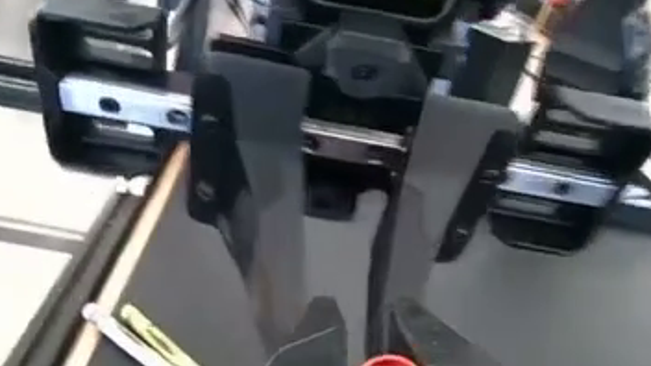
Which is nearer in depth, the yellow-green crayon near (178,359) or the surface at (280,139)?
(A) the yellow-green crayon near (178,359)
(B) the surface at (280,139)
B
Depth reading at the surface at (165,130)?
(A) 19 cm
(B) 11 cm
A
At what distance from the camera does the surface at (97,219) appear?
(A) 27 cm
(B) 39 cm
B
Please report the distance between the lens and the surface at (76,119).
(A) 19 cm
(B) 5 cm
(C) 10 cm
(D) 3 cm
A
